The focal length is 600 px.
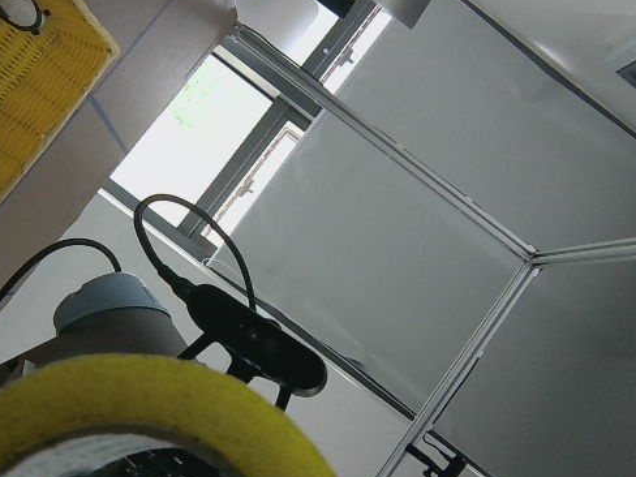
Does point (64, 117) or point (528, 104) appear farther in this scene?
point (528, 104)

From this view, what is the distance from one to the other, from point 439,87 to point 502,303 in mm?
1809

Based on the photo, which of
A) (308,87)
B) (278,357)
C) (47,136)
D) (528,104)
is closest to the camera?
(278,357)

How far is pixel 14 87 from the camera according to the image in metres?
0.73

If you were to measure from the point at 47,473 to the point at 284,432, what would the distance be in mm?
73

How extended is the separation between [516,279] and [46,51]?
1.14 meters

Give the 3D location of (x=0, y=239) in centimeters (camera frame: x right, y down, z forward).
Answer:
(-55.7, 0.1, 103.2)

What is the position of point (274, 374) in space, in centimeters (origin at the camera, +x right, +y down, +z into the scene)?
(-2.2, 7.0, 30.9)

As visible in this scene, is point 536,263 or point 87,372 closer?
point 87,372

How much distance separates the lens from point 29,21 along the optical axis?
600 mm

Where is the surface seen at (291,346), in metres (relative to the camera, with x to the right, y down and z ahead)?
(-0.014, 0.055, 0.308)

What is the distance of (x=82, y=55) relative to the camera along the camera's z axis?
2.447ft

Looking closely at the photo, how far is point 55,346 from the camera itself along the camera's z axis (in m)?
0.38

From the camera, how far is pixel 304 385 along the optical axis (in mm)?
304

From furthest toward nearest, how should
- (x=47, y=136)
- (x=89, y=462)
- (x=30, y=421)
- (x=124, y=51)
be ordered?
(x=124, y=51), (x=47, y=136), (x=89, y=462), (x=30, y=421)

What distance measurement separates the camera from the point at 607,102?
3.08m

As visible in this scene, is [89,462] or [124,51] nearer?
[89,462]

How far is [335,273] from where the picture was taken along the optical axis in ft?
9.43

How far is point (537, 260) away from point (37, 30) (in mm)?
1196

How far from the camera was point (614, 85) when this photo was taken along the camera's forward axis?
2.92 m

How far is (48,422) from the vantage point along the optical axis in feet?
0.39

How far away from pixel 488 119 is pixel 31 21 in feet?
8.88

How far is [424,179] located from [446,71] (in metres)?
1.72
